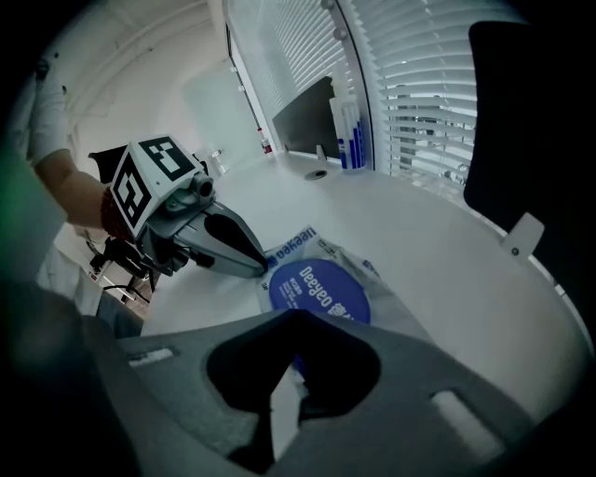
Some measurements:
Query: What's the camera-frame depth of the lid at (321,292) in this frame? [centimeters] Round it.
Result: 12 cm
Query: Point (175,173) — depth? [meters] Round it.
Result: 0.11 m
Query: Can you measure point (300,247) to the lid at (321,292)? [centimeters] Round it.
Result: 7 cm
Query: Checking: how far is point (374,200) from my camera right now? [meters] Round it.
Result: 0.23 m
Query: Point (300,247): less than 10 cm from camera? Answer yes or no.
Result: no
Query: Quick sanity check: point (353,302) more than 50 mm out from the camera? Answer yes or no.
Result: yes
